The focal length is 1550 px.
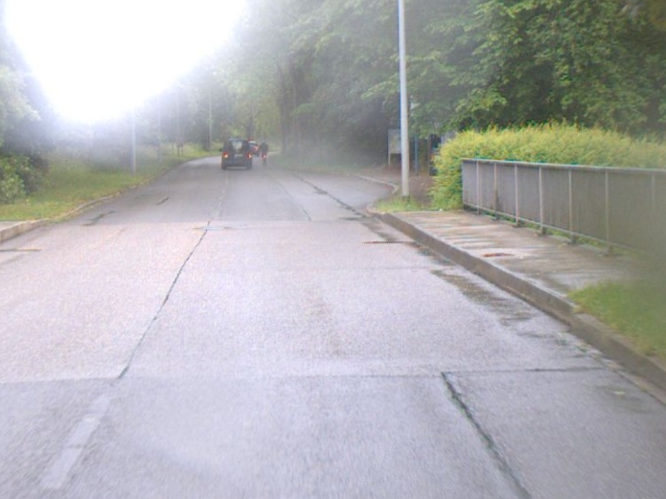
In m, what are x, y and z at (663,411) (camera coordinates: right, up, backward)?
(1.88, -0.88, -8.85)

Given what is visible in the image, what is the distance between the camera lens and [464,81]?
37072mm

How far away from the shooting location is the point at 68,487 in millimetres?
7027

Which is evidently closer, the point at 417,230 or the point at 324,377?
the point at 324,377

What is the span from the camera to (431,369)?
1055 cm

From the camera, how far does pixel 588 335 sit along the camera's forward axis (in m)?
12.4

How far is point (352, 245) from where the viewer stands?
23.6 meters

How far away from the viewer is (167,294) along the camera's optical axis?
52.8 feet

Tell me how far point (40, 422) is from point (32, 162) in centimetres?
3503

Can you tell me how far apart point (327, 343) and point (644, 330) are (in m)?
2.44

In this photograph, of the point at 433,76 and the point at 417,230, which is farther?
the point at 433,76

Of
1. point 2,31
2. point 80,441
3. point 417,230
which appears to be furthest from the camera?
point 2,31

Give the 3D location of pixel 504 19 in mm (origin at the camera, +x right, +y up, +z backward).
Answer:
(3998, 5115, -35756)

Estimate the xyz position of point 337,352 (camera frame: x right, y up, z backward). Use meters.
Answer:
(0.04, -0.72, -11.46)

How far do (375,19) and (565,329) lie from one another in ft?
87.2

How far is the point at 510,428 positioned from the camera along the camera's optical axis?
845cm

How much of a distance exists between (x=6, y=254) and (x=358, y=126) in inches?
2131

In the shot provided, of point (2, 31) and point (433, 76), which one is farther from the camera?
point (433, 76)

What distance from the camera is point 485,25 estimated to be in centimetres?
3715

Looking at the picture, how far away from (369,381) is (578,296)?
4005 millimetres

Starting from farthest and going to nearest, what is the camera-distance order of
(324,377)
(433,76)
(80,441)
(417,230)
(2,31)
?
1. (433,76)
2. (2,31)
3. (417,230)
4. (324,377)
5. (80,441)

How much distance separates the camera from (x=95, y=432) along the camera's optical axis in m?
8.32

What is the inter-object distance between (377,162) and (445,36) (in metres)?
39.1
